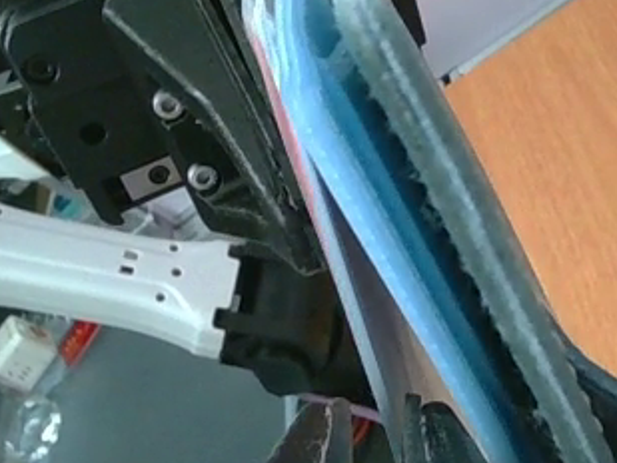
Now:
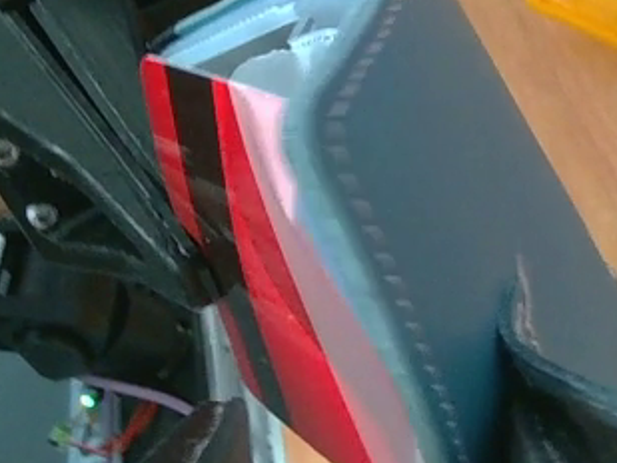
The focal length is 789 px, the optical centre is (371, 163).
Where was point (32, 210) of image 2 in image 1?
moved
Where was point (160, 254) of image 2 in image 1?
moved
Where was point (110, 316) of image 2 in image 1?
[331, 335]
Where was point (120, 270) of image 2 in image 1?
moved
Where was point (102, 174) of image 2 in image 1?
moved
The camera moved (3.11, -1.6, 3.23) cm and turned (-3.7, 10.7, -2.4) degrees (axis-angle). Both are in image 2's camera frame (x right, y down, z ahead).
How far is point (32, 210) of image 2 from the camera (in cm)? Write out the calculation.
Same point in image 1: it moved, so can't triangulate
Depth ≈ 18.5 cm
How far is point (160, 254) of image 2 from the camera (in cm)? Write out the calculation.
Same point in image 1: it moved, so can't triangulate
Depth ≈ 14.3 cm
